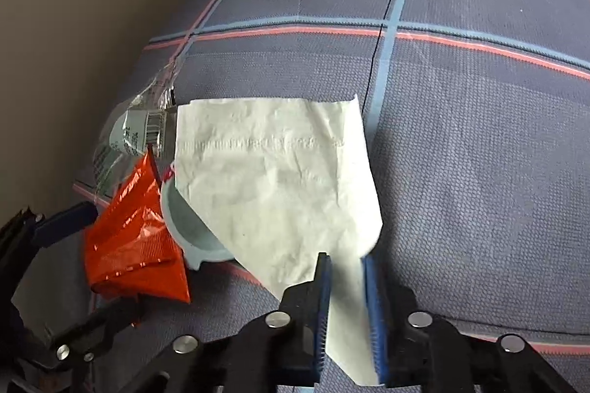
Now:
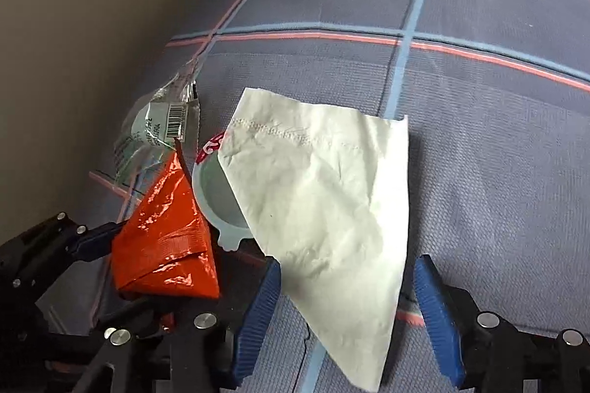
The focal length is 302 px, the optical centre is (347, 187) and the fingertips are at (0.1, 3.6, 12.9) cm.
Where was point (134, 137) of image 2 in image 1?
[112, 147]
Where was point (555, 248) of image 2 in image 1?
[555, 246]
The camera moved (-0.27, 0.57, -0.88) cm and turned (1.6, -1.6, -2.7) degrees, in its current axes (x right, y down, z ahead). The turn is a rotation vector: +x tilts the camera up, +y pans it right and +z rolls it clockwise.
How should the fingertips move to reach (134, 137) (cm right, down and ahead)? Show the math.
In image 1: (112, 147)
Lens distortion: too large to triangulate
Depth by eye ≈ 16.1 cm
Right of the camera ≈ -14.1 cm
Down from the camera ≈ -3.3 cm
From the fingertips = (right, down, depth) - fingertips = (-14.1, -3.3, 16.1) - (0.1, 3.6, 12.9) = (-14.2, -6.9, 3.2) cm
Between the fingers? no
